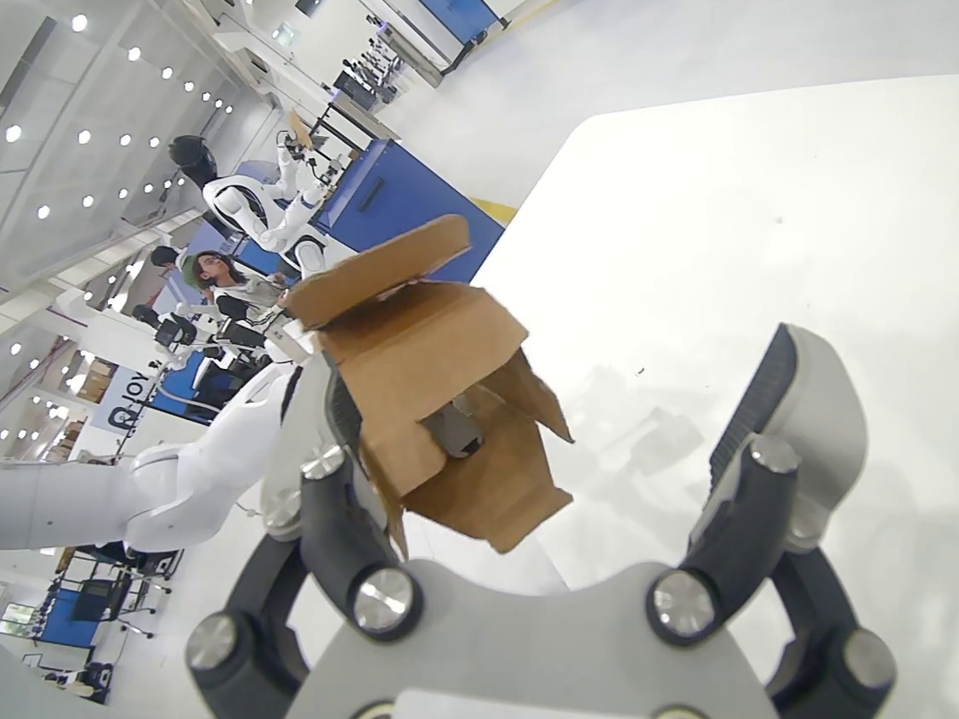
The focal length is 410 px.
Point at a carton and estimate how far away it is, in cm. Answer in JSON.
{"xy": [410, 343], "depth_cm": 17.0}
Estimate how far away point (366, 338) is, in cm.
17.4
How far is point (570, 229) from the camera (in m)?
0.655
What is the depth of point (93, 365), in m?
4.184
